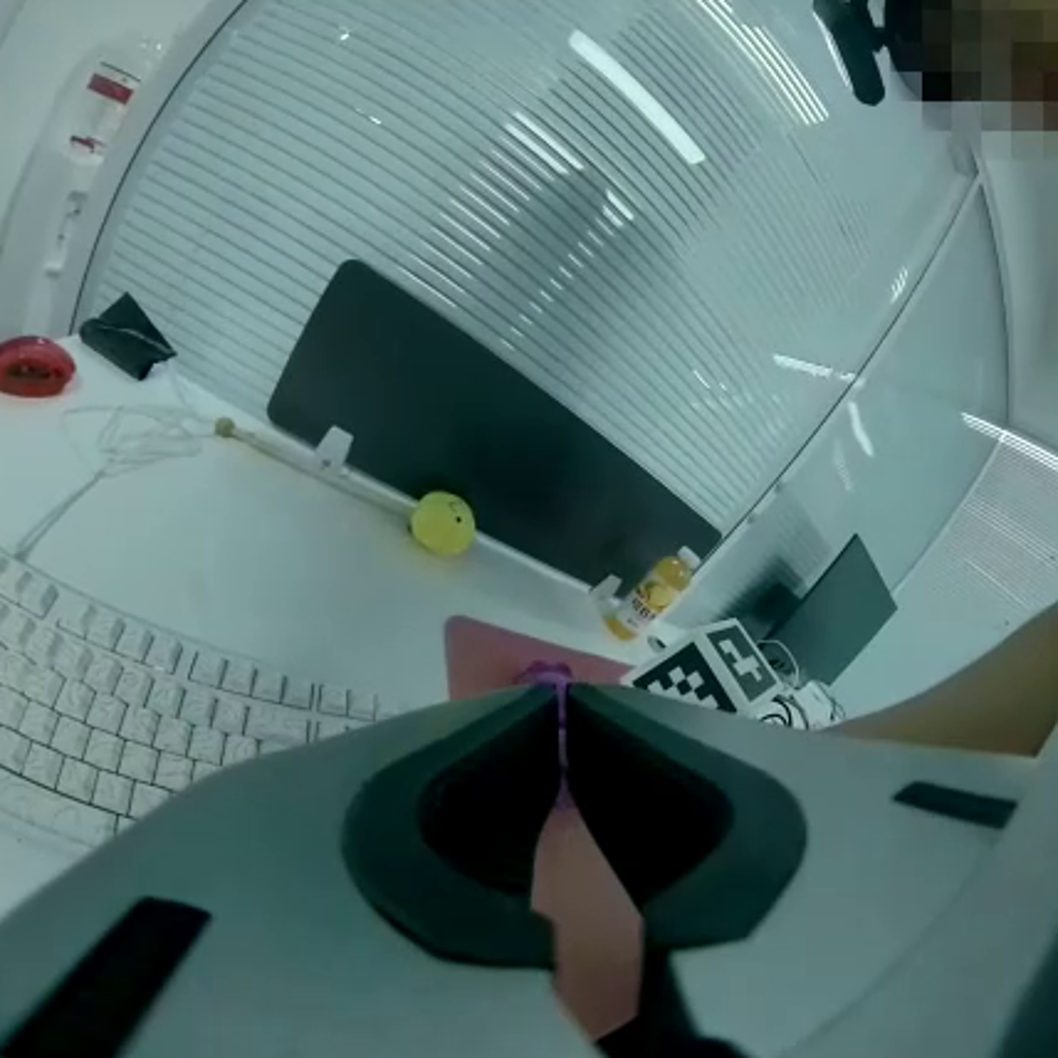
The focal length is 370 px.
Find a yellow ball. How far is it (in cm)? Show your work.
Location: (446, 522)
Edge pixels: (414, 509), (474, 539)
Size in pixels = sqrt((474 - 414)^2 + (539 - 509)^2) = 67 px
Physical size: about 8.5 cm
Depth = focal length * physical size / size in pixels = 370 * 8.5 / 67 = 46.9 cm
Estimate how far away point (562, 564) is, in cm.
65.6
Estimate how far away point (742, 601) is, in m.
0.95
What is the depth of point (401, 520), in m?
0.48
